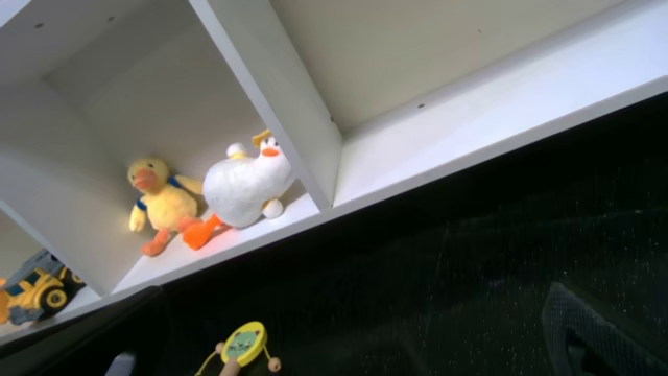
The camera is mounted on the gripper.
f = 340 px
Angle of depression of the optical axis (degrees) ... 24
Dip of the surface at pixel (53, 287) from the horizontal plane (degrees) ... 88
